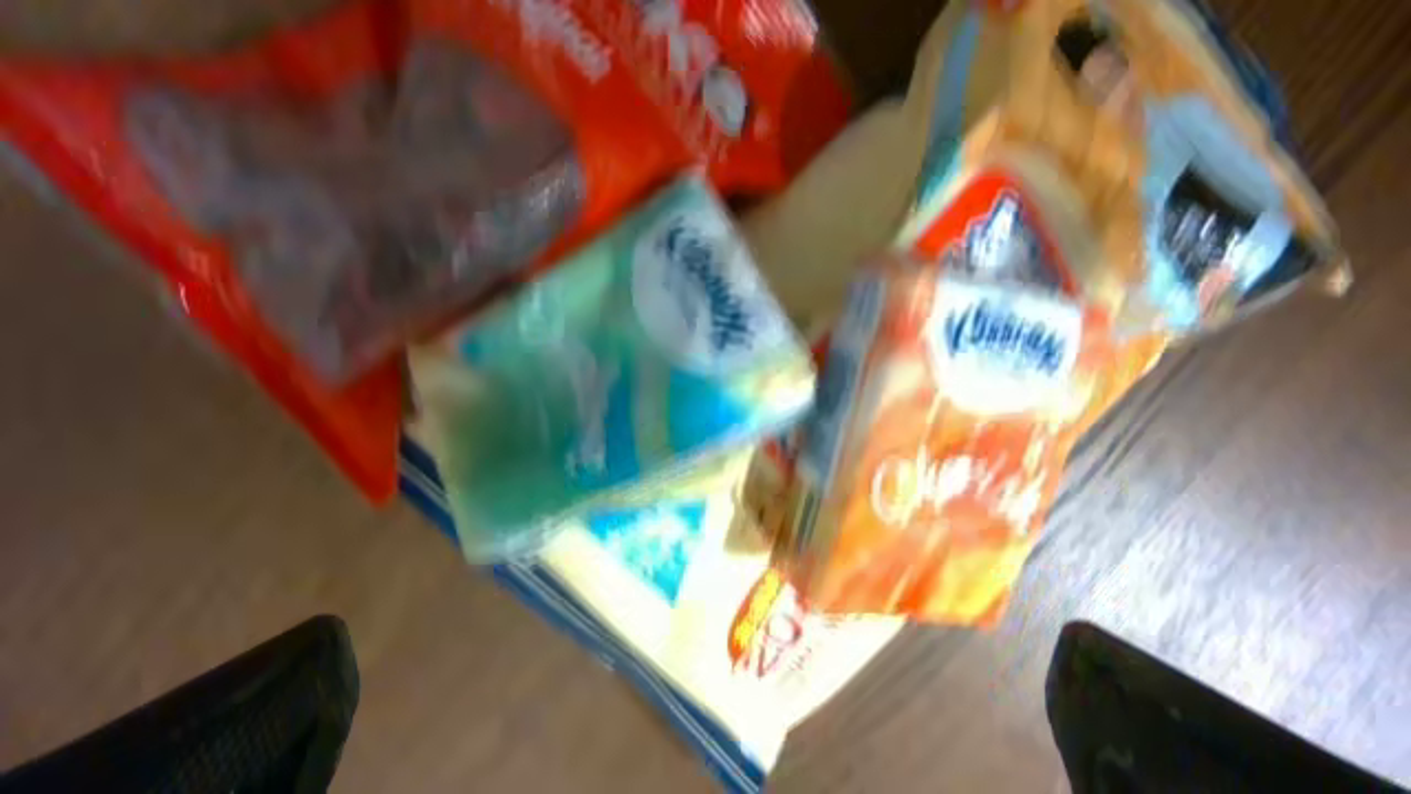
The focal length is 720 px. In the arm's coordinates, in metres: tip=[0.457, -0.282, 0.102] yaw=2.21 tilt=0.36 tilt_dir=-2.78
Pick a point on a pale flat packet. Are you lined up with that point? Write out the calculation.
Pale flat packet: at (728, 607)
Going straight down, the gripper lands at: (668, 521)
Offset right in the picture ≈ 0.015 m
Offset up in the picture ≈ -0.024 m
Picture right, in the arm's axes = (cos(yaw), sin(yaw)) = (cos(2.21), sin(2.21)) = (-0.597, 0.803)
Picture up, in the arm's axes = (-sin(yaw), cos(yaw)) = (-0.803, -0.597)
Move = offset right * picture right + offset up * picture up = 0.015 * (-0.597, 0.803) + (-0.024) * (-0.803, -0.597) = (0.010, 0.026) m
New position = tip + move = (0.457, -0.282) + (0.010, 0.026) = (0.467, -0.256) m
Length of the move = sqrt(0.010^2 + 0.026^2) = 0.028 m
Lined up (within 0.02 m)? 0.028 >= 0.02, so no
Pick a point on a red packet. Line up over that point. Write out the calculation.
Red packet: at (331, 179)
Going straight down, the gripper lands at: (668, 521)
Offset right in the picture ≈ -0.067 m
Offset up in the picture ≈ 0.073 m
Picture right, in the arm's axes = (cos(yaw), sin(yaw)) = (cos(2.21), sin(2.21)) = (-0.597, 0.803)
Picture up, in the arm's axes = (-sin(yaw), cos(yaw)) = (-0.803, -0.597)
Move = offset right * picture right + offset up * picture up = -0.067 * (-0.597, 0.803) + 0.073 * (-0.803, -0.597) = (-0.019, -0.097) m
New position = tip + move = (0.457, -0.282) + (-0.019, -0.097) = (0.438, -0.379) m
Length of the move = sqrt((-0.019)^2 + (-0.097)^2) = 0.099 m
Already lined up (within 0.02 m)? 0.099 >= 0.02, so no
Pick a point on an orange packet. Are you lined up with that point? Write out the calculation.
Orange packet: at (968, 420)
Going straight down, the gripper lands at: (668, 521)
Offset right in the picture ≈ 0.058 m
Offset up in the picture ≈ 0.026 m
Picture right, in the arm's axes = (cos(yaw), sin(yaw)) = (cos(2.21), sin(2.21)) = (-0.597, 0.803)
Picture up, in the arm's axes = (-sin(yaw), cos(yaw)) = (-0.803, -0.597)
Move = offset right * picture right + offset up * picture up = 0.058 * (-0.597, 0.803) + 0.026 * (-0.803, -0.597) = (-0.056, 0.031) m
New position = tip + move = (0.457, -0.282) + (-0.056, 0.031) = (0.401, -0.251) m
Length of the move = sqrt((-0.056)^2 + 0.031^2) = 0.064 m
Lined up (within 0.02 m)? 0.064 >= 0.02, so no
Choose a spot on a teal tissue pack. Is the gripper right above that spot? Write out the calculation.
Teal tissue pack: at (618, 351)
Going straight down, the gripper lands at: (668, 521)
Offset right in the picture ≈ -0.012 m
Offset up in the picture ≈ 0.040 m
Picture right, in the arm's axes = (cos(yaw), sin(yaw)) = (cos(2.21), sin(2.21)) = (-0.597, 0.803)
Picture up, in the arm's axes = (-sin(yaw), cos(yaw)) = (-0.803, -0.597)
Move = offset right * picture right + offset up * picture up = -0.012 * (-0.597, 0.803) + 0.040 * (-0.803, -0.597) = (-0.025, -0.034) m
New position = tip + move = (0.457, -0.282) + (-0.025, -0.034) = (0.432, -0.316) m
Length of the move = sqrt((-0.025)^2 + (-0.034)^2) = 0.042 m
Lined up (within 0.02 m)? 0.042 >= 0.02, so no
